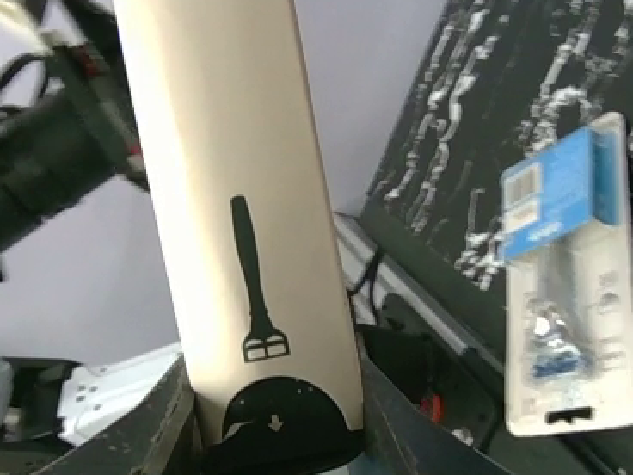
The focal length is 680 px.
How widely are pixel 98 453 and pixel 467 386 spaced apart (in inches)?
17.15

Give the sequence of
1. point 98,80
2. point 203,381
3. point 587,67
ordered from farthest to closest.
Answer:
point 587,67, point 98,80, point 203,381

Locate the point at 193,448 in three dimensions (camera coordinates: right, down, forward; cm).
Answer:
(-2.1, 3.6, 11.1)

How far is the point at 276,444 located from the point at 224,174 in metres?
0.049

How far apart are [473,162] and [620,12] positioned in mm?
158

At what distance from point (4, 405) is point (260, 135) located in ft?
1.648

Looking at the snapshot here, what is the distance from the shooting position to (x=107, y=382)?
21.12 inches

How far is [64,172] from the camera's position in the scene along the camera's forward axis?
0.361 m

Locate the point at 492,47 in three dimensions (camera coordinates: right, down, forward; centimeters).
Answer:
(15.2, -16.4, 60.2)

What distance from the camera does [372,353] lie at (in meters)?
0.504

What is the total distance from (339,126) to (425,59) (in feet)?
0.412

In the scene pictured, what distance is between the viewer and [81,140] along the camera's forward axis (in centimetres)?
35.5

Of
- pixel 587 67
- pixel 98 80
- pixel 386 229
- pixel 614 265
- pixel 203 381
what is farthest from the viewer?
pixel 386 229

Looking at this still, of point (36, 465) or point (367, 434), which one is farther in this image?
point (36, 465)

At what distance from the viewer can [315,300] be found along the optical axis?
0.120m

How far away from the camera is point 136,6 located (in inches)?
4.68

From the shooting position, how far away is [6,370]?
53.0 centimetres

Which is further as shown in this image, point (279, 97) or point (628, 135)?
point (628, 135)

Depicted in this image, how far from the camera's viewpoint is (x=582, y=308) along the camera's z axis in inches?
16.66

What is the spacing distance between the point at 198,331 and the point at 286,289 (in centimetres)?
1.7

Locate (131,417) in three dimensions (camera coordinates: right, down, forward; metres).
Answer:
(-0.029, 0.028, 0.102)

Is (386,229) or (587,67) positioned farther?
(386,229)

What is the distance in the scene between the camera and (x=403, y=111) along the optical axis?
726mm
